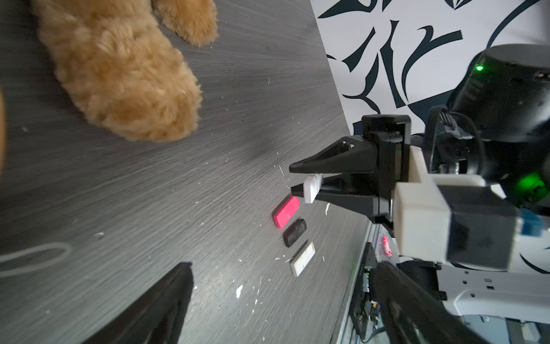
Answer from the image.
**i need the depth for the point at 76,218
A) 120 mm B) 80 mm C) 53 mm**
A)

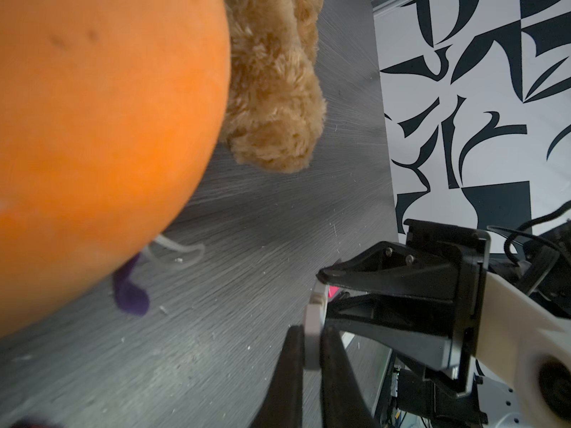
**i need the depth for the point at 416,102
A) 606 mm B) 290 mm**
A)

